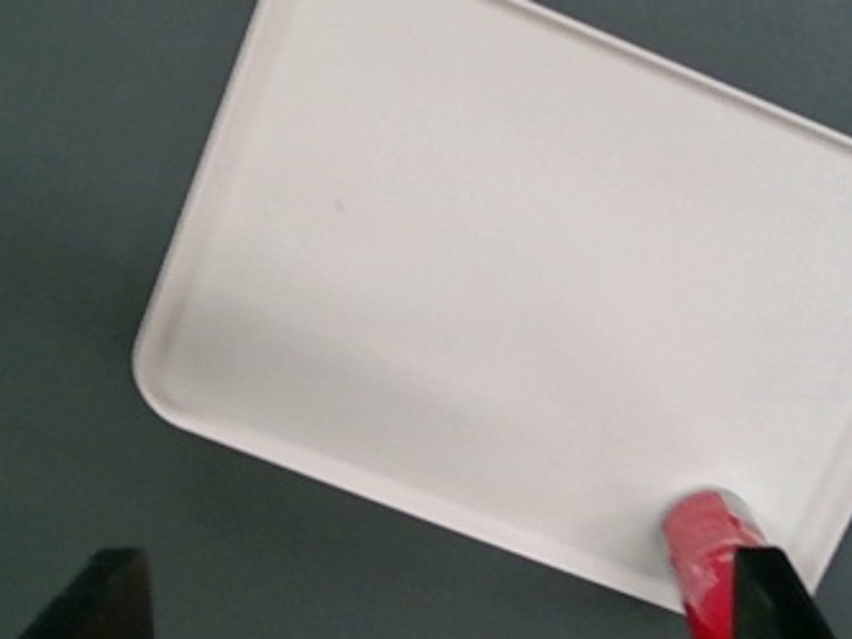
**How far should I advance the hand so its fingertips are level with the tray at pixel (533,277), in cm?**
34.2 centimeters

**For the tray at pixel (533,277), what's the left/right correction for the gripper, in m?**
right 0.028 meters

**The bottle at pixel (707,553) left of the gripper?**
no

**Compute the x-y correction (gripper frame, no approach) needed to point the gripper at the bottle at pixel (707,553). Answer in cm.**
right 10.7 centimeters, then down 13.6 centimeters

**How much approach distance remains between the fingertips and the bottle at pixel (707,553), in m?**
0.285 meters

